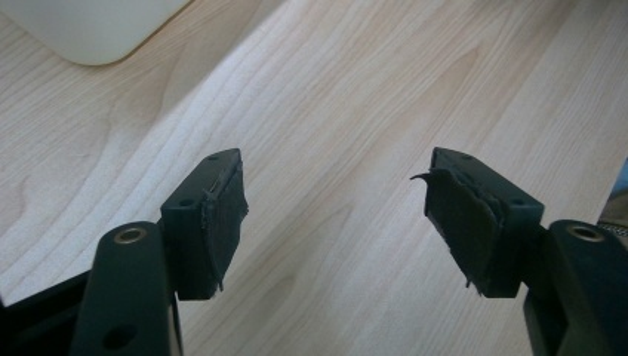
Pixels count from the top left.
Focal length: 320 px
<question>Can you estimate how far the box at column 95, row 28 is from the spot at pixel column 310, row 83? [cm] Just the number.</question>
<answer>11.3</answer>
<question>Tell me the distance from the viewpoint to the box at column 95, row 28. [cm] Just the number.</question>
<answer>15.8</answer>
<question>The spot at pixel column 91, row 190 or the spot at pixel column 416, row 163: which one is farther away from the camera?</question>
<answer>spot at pixel column 416, row 163</answer>
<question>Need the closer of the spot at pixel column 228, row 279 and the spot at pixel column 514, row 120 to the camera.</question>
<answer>spot at pixel column 228, row 279</answer>
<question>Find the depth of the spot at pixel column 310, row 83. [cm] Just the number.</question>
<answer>19.2</answer>
